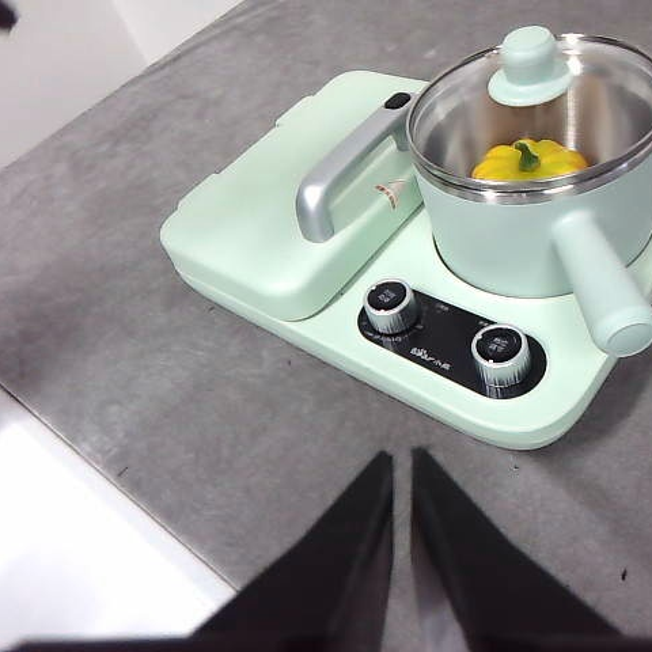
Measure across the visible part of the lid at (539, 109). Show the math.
Physical size ≈ 9.8 cm
Edge pixels: (539, 29), (539, 200)
Apparent size = 200 - 29 = 171 px
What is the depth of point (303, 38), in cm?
87.0
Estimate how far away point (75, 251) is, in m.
0.649
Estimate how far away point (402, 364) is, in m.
0.388
